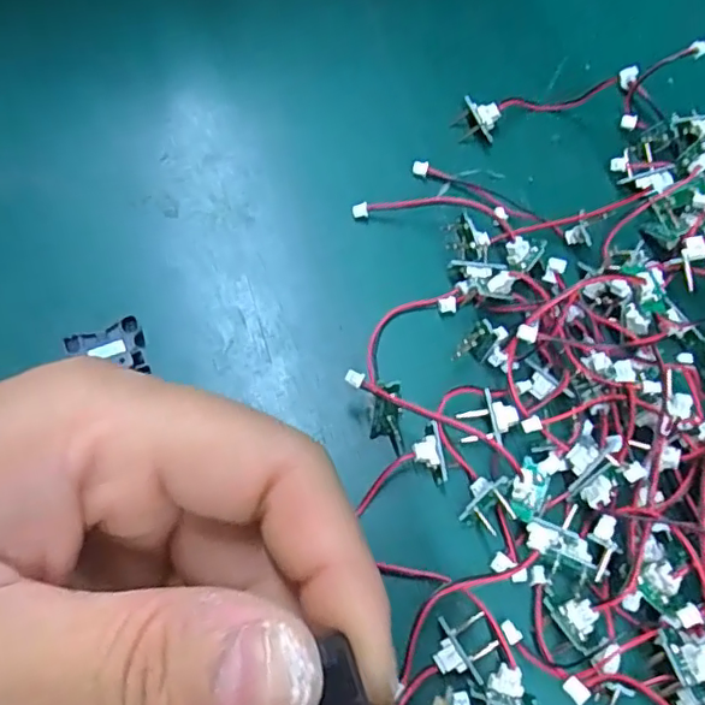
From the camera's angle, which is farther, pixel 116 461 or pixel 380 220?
pixel 380 220

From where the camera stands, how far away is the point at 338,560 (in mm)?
109

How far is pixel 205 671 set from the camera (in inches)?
3.83

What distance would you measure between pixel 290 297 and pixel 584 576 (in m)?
0.110

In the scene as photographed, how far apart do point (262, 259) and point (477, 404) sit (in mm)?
78

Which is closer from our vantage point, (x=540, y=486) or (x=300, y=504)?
(x=300, y=504)

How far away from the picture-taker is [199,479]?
4.36 inches

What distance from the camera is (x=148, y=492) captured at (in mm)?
111

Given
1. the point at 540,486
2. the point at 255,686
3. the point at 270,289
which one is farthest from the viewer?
the point at 270,289

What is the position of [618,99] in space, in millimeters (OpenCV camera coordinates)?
(91, -86, 229)

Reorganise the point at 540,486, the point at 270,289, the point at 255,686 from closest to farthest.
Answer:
the point at 255,686, the point at 540,486, the point at 270,289

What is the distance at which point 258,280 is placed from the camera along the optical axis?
0.201 metres

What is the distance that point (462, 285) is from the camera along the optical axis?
0.199 m

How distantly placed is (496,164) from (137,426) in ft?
0.519

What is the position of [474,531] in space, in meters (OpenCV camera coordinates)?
(0.032, 0.047, 0.175)

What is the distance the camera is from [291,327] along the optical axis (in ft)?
0.643

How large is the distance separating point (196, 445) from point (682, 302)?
0.159m

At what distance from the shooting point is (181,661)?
9.7cm

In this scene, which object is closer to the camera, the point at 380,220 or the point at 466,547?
the point at 466,547

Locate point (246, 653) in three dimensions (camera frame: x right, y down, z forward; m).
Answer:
(-0.016, 0.044, 0.098)

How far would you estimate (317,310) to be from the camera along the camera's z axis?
0.199m

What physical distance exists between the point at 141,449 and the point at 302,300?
0.099 metres

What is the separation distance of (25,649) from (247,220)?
142 millimetres
